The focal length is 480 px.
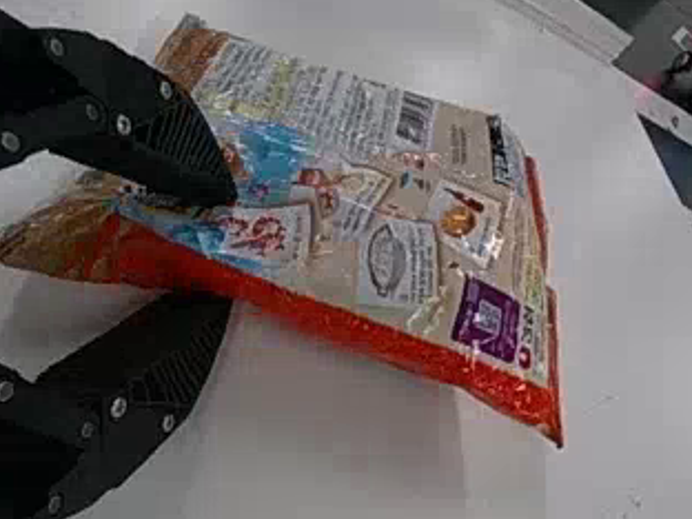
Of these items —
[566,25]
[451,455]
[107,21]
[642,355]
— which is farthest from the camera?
[566,25]

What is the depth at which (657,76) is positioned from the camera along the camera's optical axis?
3719mm

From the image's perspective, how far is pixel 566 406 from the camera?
0.839 feet

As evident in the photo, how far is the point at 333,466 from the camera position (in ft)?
0.616

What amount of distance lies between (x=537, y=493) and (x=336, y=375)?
11.1 cm

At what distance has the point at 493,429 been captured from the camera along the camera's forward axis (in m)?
0.228

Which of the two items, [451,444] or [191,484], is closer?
[191,484]

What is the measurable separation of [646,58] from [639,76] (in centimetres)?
60.5

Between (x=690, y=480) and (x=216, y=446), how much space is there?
271 millimetres

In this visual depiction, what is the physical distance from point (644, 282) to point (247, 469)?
33.7 centimetres

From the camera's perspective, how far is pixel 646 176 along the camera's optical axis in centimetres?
48.3

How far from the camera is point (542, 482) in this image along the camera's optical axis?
0.730ft

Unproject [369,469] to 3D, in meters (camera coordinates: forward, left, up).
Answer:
(0.193, -0.010, -0.084)

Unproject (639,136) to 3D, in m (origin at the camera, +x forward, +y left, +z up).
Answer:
(0.540, -0.348, 0.146)

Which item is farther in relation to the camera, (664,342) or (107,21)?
(664,342)

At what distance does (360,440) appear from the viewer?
19.8cm

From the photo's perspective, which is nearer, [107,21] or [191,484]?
[191,484]

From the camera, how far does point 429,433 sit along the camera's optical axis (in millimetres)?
212

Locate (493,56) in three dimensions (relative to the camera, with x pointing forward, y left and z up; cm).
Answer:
(47.7, -15.0, 20.7)

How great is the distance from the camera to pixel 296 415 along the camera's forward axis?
0.193 metres

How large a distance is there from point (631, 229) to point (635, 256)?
0.112ft

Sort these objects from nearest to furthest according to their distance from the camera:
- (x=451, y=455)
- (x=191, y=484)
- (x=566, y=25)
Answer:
(x=191, y=484) → (x=451, y=455) → (x=566, y=25)

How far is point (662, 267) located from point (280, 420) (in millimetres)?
362
